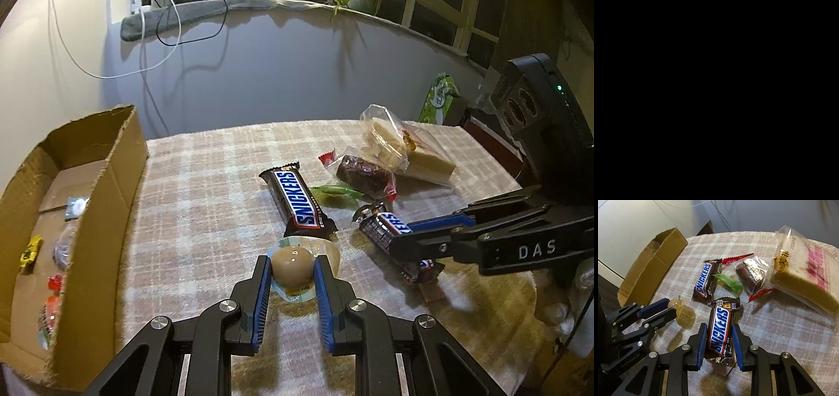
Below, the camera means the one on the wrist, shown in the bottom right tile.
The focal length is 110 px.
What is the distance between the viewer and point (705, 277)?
167 millimetres

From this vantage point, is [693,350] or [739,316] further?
[739,316]

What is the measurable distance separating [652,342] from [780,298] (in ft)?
0.79

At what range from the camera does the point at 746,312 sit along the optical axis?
139 mm

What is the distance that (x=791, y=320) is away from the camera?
11.1 cm

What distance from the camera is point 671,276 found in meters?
0.24

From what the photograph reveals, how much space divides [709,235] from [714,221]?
0.52 m

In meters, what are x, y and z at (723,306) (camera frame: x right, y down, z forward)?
(0.006, 0.010, 0.126)

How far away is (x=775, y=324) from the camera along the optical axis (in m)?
0.12

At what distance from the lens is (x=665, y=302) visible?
0.16m

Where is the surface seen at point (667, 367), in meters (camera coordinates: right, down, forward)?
(-0.038, 0.052, 0.062)

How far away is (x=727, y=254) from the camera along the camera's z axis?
7.83 inches

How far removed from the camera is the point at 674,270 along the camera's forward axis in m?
0.25

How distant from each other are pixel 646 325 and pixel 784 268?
0.17m

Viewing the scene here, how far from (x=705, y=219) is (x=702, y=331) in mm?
734

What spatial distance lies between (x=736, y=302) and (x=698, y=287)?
68mm

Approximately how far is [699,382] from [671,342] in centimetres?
8.2

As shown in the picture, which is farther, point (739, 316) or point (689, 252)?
point (689, 252)

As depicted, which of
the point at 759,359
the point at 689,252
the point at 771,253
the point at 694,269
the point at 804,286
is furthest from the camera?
the point at 689,252

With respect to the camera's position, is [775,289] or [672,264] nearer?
[775,289]

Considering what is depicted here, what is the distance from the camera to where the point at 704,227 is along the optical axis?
0.63 metres

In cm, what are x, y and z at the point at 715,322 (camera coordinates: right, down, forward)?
(-0.3, 2.6, 11.6)

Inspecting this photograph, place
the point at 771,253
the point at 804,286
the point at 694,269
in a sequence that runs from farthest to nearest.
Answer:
the point at 694,269 > the point at 771,253 > the point at 804,286
